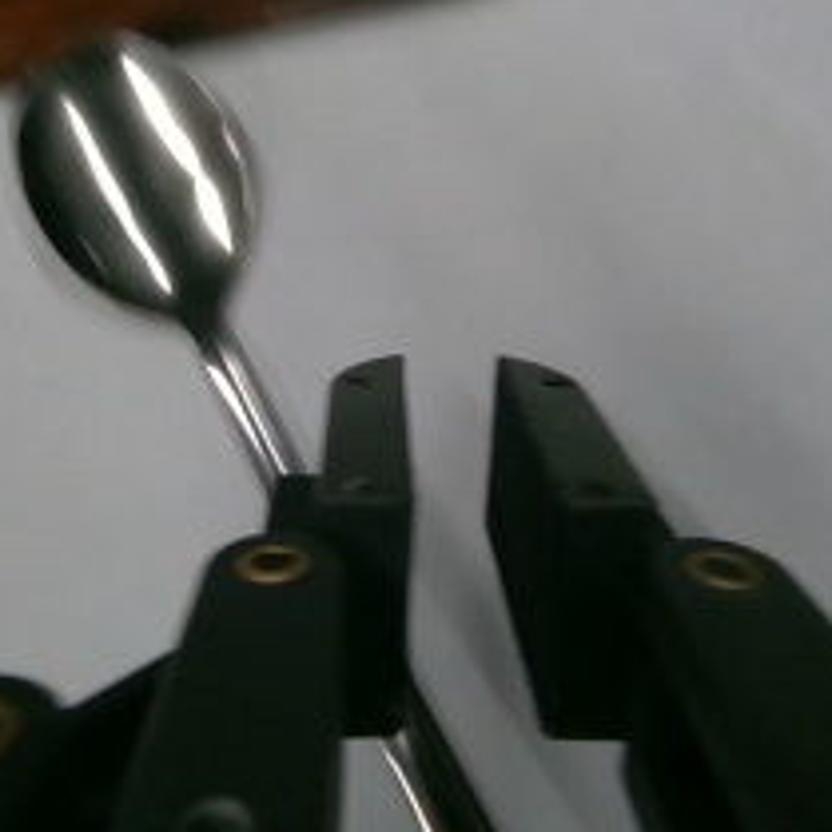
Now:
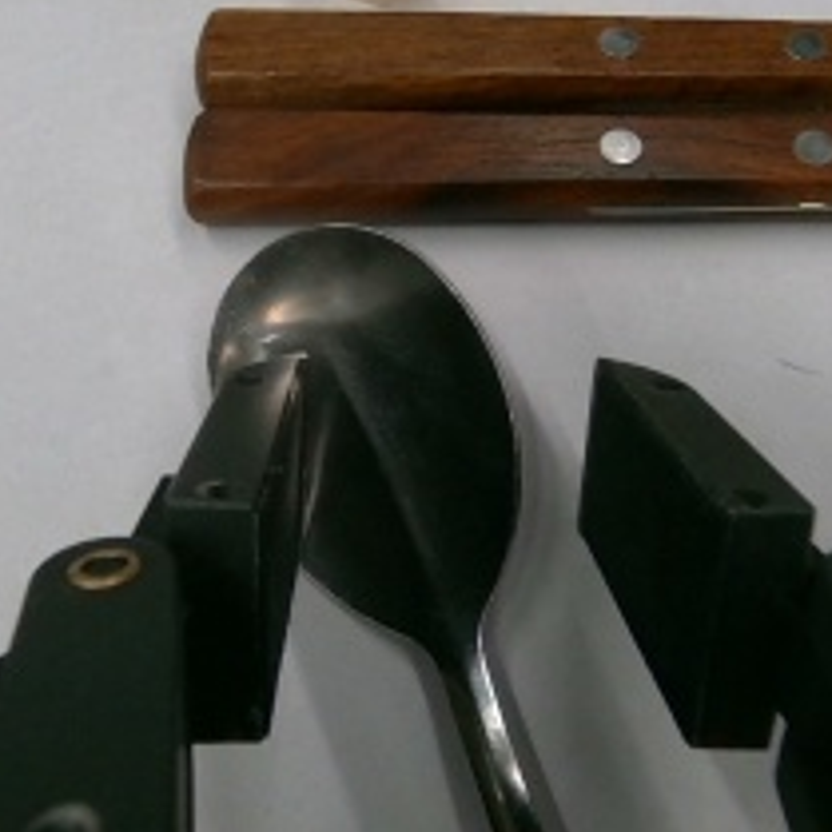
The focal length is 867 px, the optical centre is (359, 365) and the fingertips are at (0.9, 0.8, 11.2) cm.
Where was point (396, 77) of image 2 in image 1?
out of view
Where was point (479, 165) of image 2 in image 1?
[183, 2]
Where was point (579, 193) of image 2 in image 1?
[256, 0]
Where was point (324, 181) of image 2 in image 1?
[72, 39]
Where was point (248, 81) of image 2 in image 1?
out of view
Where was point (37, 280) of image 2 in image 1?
out of view
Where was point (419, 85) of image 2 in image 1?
out of view
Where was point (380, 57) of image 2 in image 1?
out of view
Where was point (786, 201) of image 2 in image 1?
out of view
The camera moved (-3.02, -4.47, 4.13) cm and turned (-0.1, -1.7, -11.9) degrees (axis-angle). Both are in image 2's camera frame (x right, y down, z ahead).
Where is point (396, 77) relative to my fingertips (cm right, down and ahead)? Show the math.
In image 1: out of view, so can't triangulate
Depth ≈ 12.2 cm
Right of the camera = (x − centre x) × depth / focal length = (396 − 359) × 12.2 / 867 = 0.5 cm
Down from the camera = (y − centre y) × depth / focal length = (77 − 365) × 12.2 / 867 = -4.1 cm
Offset = (right, down, depth) − fingertips = (0.5, -4.1, 12.2) − (0.9, 0.8, 11.2) = (-0.4, -4.9, 1.0) cm
Would closing now pinch that exact spot? no
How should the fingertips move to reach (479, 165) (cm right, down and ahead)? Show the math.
In image 1: (183, 2)
Lens distortion: small
Corrected for the turn = (183, 2) rotated by (0.1, 1.7, 11.9) degrees = (288, -24)
Shift in x = 288 − 479 = -191 px
Pixels from centre = 288 − 359 = -71 px
Depth = (focal length × move right − pixels from centre × move ahead) / shift = (867 × (-3.02) − (-71) × 4.13) / (-191) = (-2618.34 − (-293.23)) / (-191) = -2325.11 / (-191) = 12.2 cm
Right of the camera = (x − centre x) × depth / focal length = (479 − 359) × 12.2 / 867 = 1.7 cm
Down from the camera = (y − centre y) × depth / focal length = (165 − 365) × 12.2 / 867 = -2.8 cm
Offset = (right, down, depth) − fingertips = (1.7, -2.8, 12.2) − (0.9, 0.8, 11.2) = (0.8, -3.6, 1.0) cm
Would closing now pinch that exact spot? no
